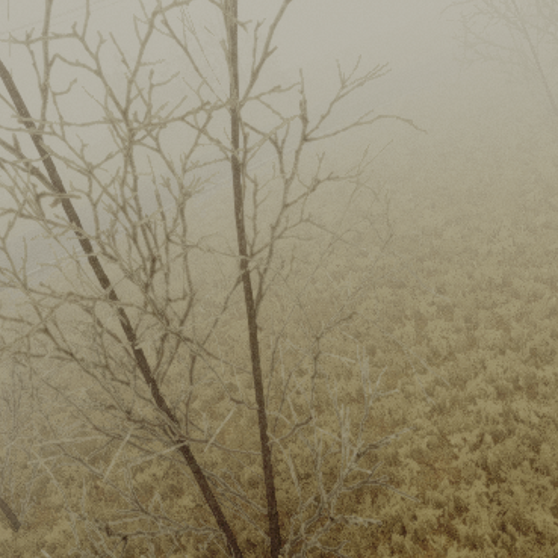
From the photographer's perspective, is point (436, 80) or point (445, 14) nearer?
point (436, 80)

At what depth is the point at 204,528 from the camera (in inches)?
261

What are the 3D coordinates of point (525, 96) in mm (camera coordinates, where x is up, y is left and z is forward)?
(8747, -11694, 21881)

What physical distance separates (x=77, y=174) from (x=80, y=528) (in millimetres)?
33347

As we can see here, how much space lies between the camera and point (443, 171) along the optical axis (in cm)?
1767

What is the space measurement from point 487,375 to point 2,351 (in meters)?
8.10

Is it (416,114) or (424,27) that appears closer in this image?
(416,114)

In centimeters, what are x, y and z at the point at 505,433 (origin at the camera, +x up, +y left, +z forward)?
(-238, -362, 815)

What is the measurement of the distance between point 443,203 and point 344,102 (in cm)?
1976

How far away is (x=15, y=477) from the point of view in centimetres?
1068

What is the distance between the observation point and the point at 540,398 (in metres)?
8.54

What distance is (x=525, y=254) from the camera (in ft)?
37.5

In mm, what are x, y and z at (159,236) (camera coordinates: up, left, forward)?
(1921, 5054, 20434)

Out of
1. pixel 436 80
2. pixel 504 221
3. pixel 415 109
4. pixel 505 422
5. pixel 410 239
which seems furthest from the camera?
pixel 436 80

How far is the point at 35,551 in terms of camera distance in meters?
8.76

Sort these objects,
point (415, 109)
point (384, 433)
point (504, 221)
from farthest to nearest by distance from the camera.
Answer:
point (415, 109) > point (504, 221) > point (384, 433)

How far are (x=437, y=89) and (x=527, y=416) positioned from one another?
24.6 metres

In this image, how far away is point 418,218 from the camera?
14.6 metres

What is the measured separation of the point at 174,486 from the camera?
9.49m

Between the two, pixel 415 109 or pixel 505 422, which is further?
pixel 415 109

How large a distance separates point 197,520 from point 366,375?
488cm

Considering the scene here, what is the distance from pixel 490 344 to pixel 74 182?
3296 centimetres
